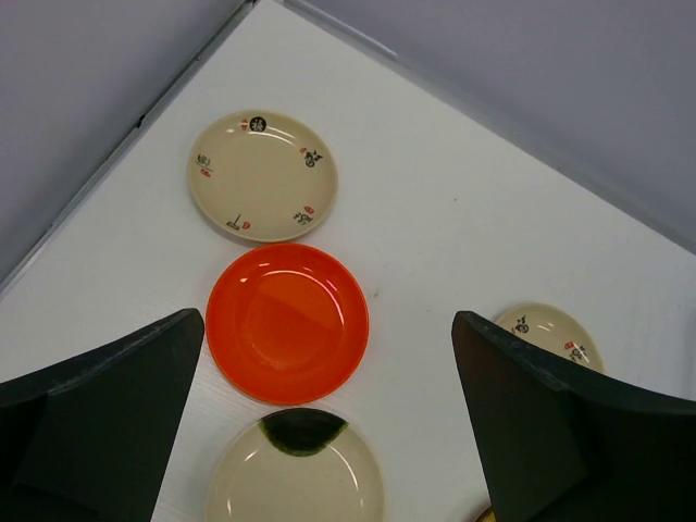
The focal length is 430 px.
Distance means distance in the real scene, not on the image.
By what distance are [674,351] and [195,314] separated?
1.957 feet

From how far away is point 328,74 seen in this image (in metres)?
0.520

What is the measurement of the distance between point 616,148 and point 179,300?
56.2cm

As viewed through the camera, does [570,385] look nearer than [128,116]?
Yes

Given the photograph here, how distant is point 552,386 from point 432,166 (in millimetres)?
461

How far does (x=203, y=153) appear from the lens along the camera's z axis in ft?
1.426

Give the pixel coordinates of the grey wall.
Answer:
(87, 87)

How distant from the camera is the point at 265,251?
41.2 centimetres

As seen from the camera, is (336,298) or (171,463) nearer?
(171,463)

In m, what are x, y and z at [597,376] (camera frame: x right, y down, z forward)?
(0.052, 0.022, 0.086)

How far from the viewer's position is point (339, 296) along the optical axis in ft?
1.389

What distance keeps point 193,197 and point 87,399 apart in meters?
0.369

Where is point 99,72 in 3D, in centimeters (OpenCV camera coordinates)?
(-22.9, -18.3, 39.4)

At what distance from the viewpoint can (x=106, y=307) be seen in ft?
1.217

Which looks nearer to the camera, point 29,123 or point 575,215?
point 29,123

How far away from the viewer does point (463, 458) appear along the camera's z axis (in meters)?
0.407

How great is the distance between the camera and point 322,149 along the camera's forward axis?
0.470 meters

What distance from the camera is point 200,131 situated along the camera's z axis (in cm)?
45.1
